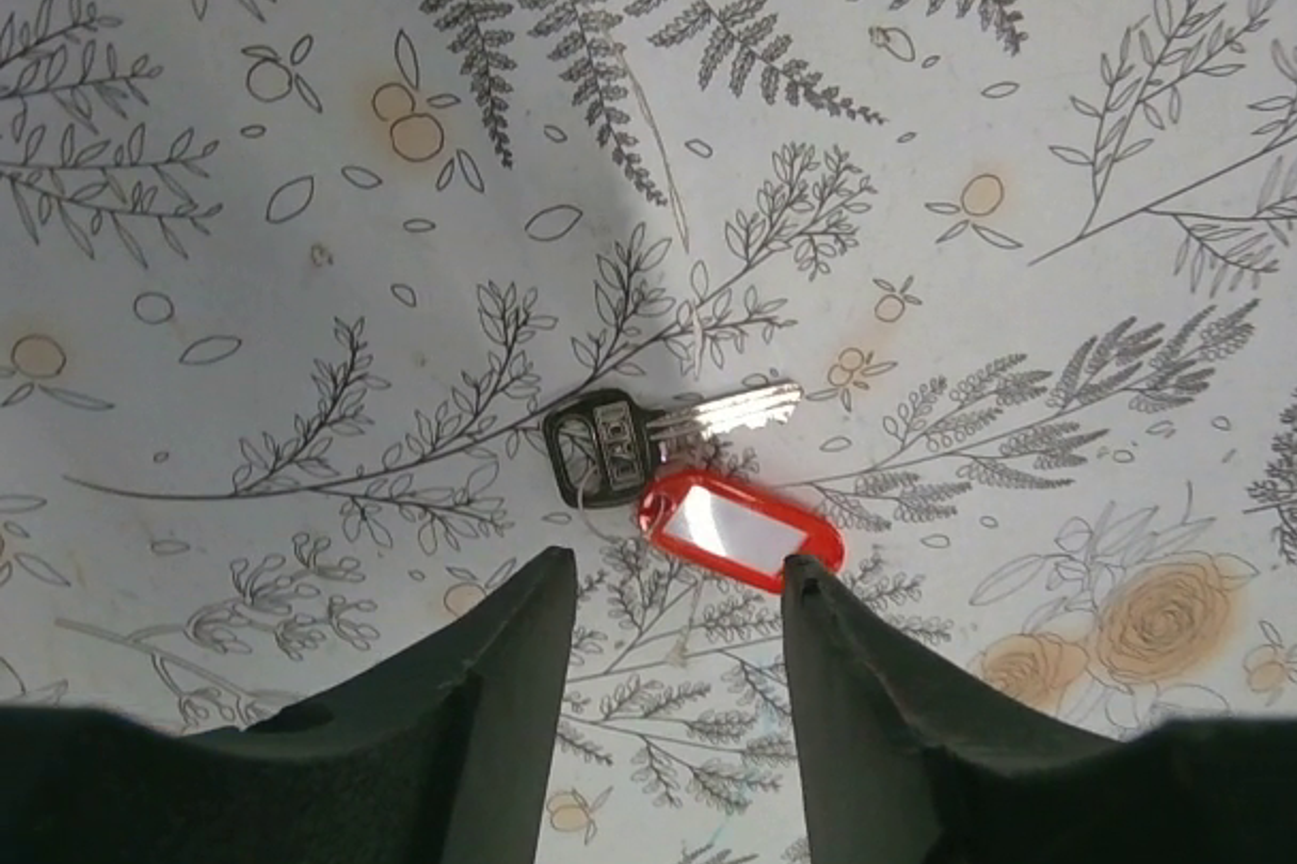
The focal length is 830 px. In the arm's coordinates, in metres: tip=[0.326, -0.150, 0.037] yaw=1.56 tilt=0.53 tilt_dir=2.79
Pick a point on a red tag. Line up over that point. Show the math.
Red tag: at (722, 525)
Spot straight below the gripper: (645, 510)
Offset right in the image ≈ 0.016 m
Offset up in the image ≈ -0.004 m
Image right, in the arm's axes = (cos(yaw), sin(yaw)) = (cos(1.56), sin(1.56)) = (0.011, 1.000)
Image up, in the arm's axes = (-sin(yaw), cos(yaw)) = (-1.000, 0.011)
Move = offset right × image right + offset up × image up = 0.016 × (0.011, 1.000) + (-0.004) × (-1.000, 0.011) = (0.004, 0.016) m
Target = tip + move = (0.326, -0.150) + (0.004, 0.016) = (0.330, -0.134) m
Length of the move = √(0.004² + 0.016²) = 0.016 m
Lined up already (within 0.02 m)? 0.016 < 0.02, so yes
